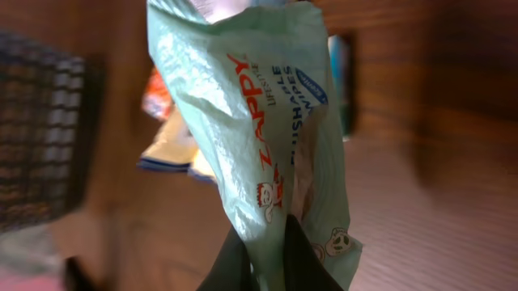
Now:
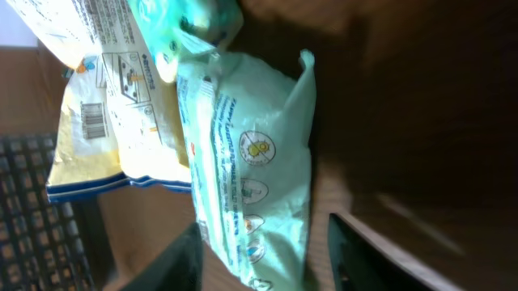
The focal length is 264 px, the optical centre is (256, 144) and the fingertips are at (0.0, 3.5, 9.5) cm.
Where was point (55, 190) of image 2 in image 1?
[147, 159]
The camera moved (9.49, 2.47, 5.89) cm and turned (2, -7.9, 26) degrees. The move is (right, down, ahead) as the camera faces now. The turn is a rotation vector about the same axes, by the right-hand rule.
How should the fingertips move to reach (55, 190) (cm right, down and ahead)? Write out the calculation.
Match in image 1: (147, 159)
Lens distortion: small
With the camera's turn undone = (147, 159) rotated by (-2, 7.9, -26) degrees = (205, 204)
Parallax in x = 205 − 55 = 150 px
Pixels from centre = 205 − 256 = -51 px
Depth = (focal length × move right − pixels from centre × move ahead) ÷ parallax = (264 × 9.49 − (-51) × 5.89) ÷ 150 = (2505.36 − (-300.39)) ÷ 150 = 2805.75 ÷ 150 = 18.7 cm
Right of the camera ≈ -14.5 cm
Down from the camera ≈ 3.3 cm
From the fingertips = (right, down, depth) − fingertips = (-14.5, 3.3, 18.7) − (0.0, 3.5, 9.5) = (-14.5, -0.2, 9.2) cm
Would the fingertips close on that exact spot? no
